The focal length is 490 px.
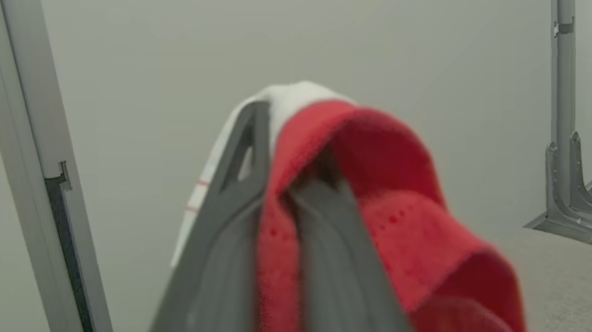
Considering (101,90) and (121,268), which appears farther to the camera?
(121,268)

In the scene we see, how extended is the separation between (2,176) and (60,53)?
139 millimetres

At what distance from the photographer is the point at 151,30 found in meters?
0.538

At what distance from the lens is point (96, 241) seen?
0.575 m

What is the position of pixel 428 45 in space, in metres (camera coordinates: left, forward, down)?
(-0.224, 0.802, -0.203)

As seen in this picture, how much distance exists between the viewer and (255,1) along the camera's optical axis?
60.1 cm

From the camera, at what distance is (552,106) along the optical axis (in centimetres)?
107.4

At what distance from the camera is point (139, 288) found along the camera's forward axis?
24.58 inches

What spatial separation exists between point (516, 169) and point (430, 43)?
0.397 m

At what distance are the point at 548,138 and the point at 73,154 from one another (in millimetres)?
985

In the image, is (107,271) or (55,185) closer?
(55,185)

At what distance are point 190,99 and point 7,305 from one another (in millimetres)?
293

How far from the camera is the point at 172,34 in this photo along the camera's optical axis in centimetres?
55.3

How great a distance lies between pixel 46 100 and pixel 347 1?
1.384ft

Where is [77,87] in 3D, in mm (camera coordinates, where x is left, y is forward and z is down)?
(236, 512, -84)

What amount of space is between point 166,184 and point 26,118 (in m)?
0.178

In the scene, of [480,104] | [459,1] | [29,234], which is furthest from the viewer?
[480,104]

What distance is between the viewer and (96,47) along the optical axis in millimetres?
510

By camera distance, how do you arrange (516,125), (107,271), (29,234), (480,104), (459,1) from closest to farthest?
(29,234)
(107,271)
(459,1)
(480,104)
(516,125)

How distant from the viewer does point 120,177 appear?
0.569m

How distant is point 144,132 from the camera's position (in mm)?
570

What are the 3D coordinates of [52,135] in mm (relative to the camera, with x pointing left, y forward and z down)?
(260, 513, -32)
